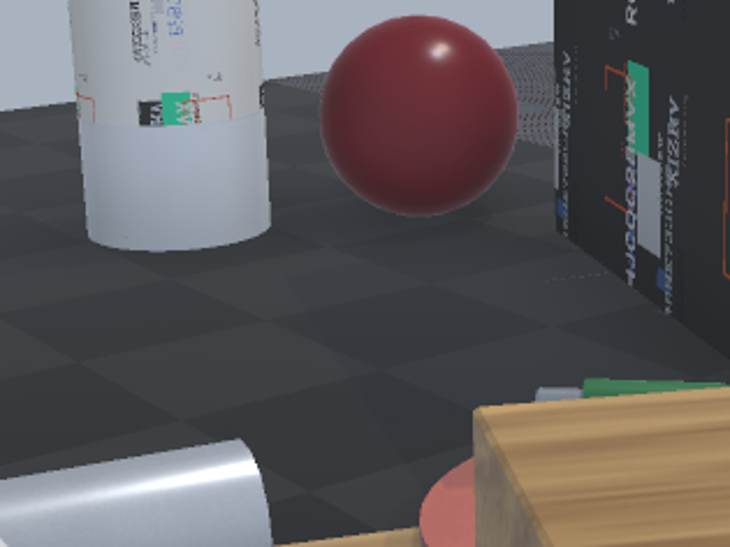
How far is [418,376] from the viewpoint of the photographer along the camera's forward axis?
439mm

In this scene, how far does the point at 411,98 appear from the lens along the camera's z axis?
1.836ft

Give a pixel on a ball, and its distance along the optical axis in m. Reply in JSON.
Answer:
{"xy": [418, 114], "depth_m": 0.560}

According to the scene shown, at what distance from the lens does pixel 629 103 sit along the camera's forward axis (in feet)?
1.62

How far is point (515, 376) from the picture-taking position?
43.6 centimetres

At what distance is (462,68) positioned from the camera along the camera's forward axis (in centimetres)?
56.5

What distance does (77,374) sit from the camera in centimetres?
45.1

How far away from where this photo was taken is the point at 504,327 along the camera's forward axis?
1.556 feet

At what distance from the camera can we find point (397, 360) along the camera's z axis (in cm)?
45.1
